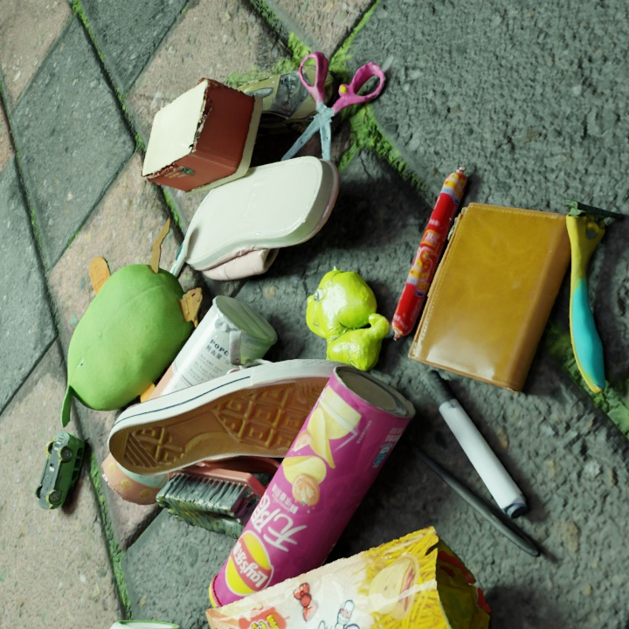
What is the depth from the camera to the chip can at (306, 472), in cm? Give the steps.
Edges: (365, 372), (225, 605)
True size across the view ≈ 20.9 cm
Size in pixels = sqrt((365 - 225)^2 + (605 - 372)^2) = 272 px
Focal length ≈ 800 px
Depth = focal length * true size / size in pixels = 800 * 20.9 / 272 = 61.5 cm
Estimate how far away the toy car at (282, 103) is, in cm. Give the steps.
Edges: (238, 88), (314, 62)
True size across the view ≈ 8.5 cm
Size in pixels = sqrt((314 - 238)^2 + (88 - 62)^2) = 80 px
Depth = focal length * true size / size in pixels = 800 * 8.5 / 80 = 85.0 cm
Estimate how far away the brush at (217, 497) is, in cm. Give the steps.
Edges: (156, 495), (263, 495)
True size across the view ≈ 9.6 cm
Size in pixels = 263 - 156 = 107 px
Depth = focal length * true size / size in pixels = 800 * 9.6 / 107 = 71.8 cm
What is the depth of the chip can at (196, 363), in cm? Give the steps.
Edges: (254, 309), (125, 500)
True size across the view ≈ 22.5 cm
Size in pixels = sqrt((254 - 125)^2 + (500 - 309)^2) = 230 px
Depth = focal length * true size / size in pixels = 800 * 22.5 / 230 = 78.3 cm
